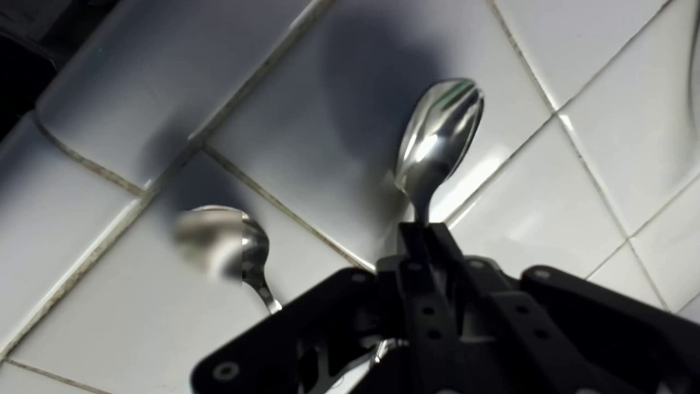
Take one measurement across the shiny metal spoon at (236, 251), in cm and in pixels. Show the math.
Actual size ≈ 2.6 cm
Opposite edges: (221, 277), (255, 222)
Size in pixels = √((255 - 221)² + (277 - 222)²) = 65 px
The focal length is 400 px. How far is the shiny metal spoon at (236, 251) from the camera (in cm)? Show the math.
Depth = focal length × actual size / size in pixels = 400 × 2.6 / 65 = 16.0 cm
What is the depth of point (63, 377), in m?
0.16
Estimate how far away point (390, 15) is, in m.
0.14
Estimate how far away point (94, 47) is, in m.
0.12
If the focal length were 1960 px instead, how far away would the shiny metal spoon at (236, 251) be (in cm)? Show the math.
Depth = focal length × actual size / size in pixels = 1960 × 2.6 / 65 = 78.4 cm
